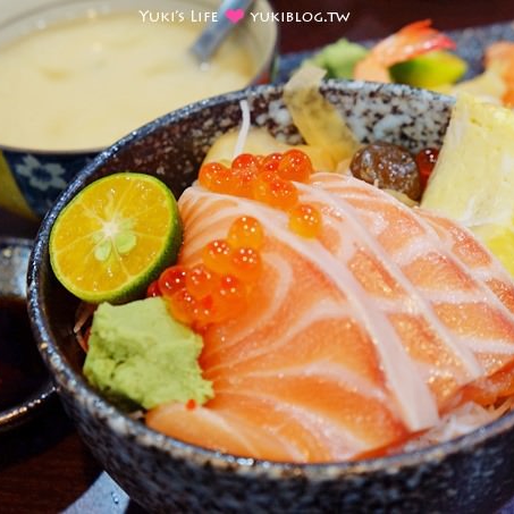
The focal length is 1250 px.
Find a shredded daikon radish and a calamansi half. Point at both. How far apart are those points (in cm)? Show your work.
Shredded daikon radish: pixel (243, 127), depth ≈ 35.7 cm
Calamansi half: pixel (116, 237), depth ≈ 31.7 cm
Difference in the image plane ≈ 4.5 cm
Depth difference = 35.7 - 31.7 = 4.0 cm
Straight-line distance = sqrt(difference in the image plane^2 + depth difference^2) = sqrt(4.5^2 + 4.0^2) = 6.0 cm
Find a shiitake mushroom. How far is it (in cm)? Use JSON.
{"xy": [388, 168], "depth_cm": 34.8}
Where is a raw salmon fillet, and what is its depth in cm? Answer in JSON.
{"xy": [354, 329], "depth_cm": 28.7}
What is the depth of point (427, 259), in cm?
30.5
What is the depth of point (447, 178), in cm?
34.5
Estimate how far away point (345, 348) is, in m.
0.285
